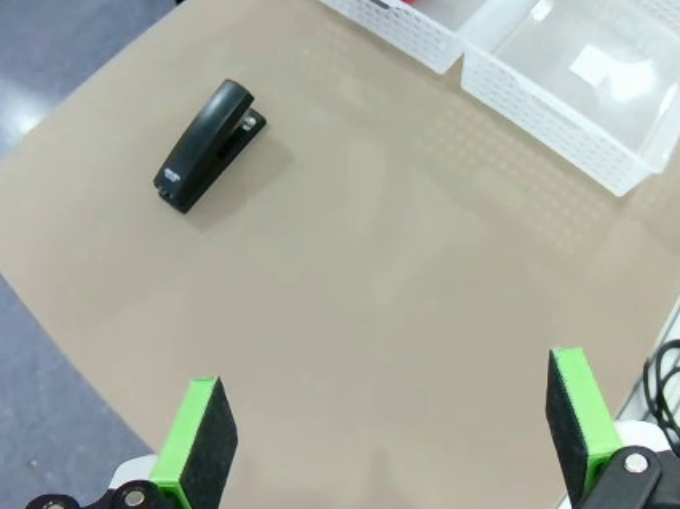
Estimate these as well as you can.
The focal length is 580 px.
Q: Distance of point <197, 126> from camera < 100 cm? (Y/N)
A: Y
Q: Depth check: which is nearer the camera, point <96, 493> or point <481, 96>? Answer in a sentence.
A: The closer one is point <481, 96>.
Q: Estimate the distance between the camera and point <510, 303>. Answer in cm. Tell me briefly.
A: Approximately 47.8 cm.
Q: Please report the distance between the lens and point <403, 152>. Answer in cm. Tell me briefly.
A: Close to 52.8 cm.
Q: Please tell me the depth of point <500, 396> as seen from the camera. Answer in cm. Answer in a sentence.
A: Its depth is about 45.1 cm.
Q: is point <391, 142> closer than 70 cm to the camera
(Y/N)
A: Y
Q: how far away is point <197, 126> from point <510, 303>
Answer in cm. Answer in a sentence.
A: It's about 30.5 cm.
